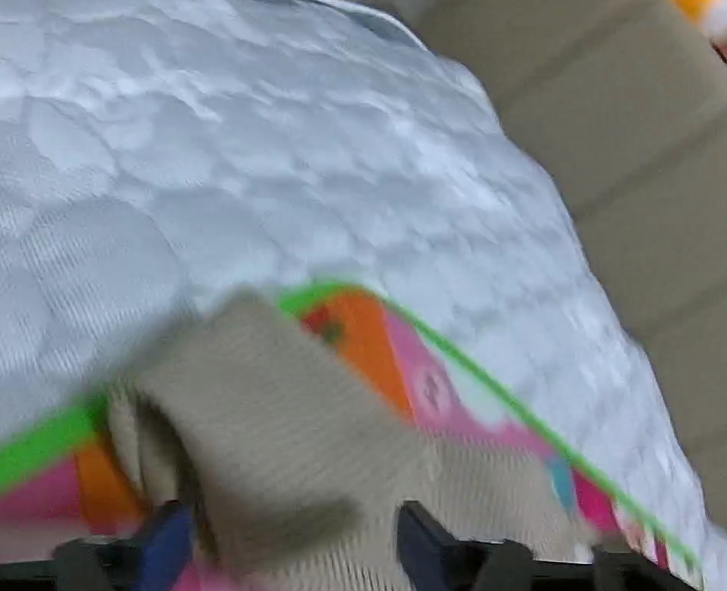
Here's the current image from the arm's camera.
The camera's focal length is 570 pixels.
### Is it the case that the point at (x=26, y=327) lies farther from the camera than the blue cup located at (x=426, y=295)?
Not in this picture

### What's the depth to the point at (x=263, y=189), in cm?
36.2

